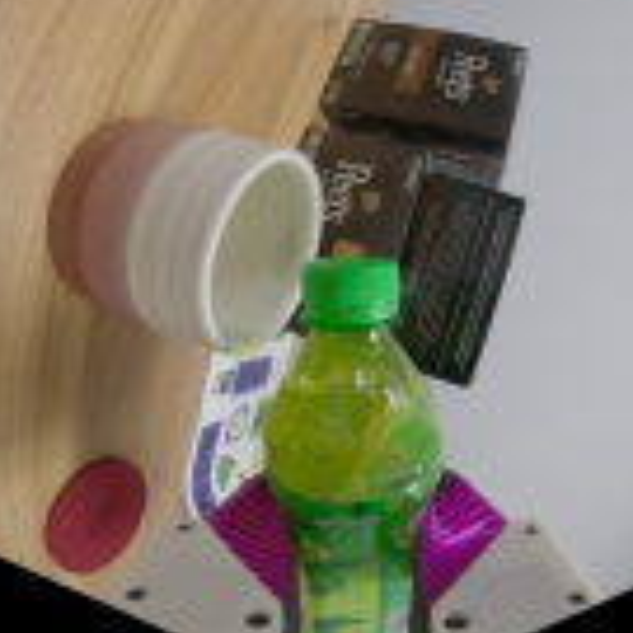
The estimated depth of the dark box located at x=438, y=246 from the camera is 9.8 inches.
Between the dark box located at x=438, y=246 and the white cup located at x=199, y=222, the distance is 7.2 inches.
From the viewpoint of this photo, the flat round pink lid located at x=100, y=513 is 7.6 inches away.
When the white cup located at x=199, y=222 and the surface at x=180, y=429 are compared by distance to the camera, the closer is the white cup located at x=199, y=222.
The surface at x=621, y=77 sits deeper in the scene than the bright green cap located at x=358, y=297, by 38.9 inches.
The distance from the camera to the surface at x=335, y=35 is 10.3 inches.
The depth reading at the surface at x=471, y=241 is 9.5 inches.
